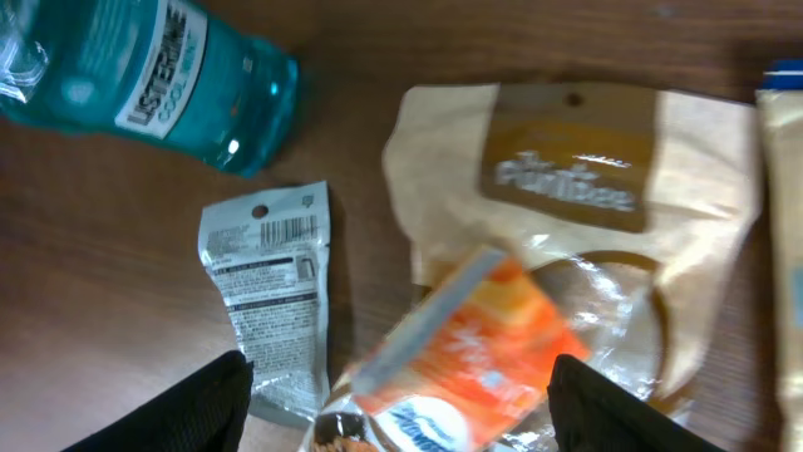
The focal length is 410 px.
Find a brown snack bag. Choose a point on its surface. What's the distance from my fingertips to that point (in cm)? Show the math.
Where the fingertips would meet: at (397, 374), depth ≈ 9.5 cm
Brown snack bag: at (590, 175), depth ≈ 16.5 cm
Ahead = object depth - fingertip depth = 16.5 - 9.5 = 7.0 cm
Right of the fingertips ≈ 7.8 cm
Down from the fingertips ≈ -5.5 cm
Distance = √(ahead² + right² + down²) = √(7.0² + 7.8² + (-5.5)²) = 11.8 cm
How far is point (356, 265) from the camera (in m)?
0.232
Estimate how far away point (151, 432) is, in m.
0.060
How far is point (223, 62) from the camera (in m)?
0.195
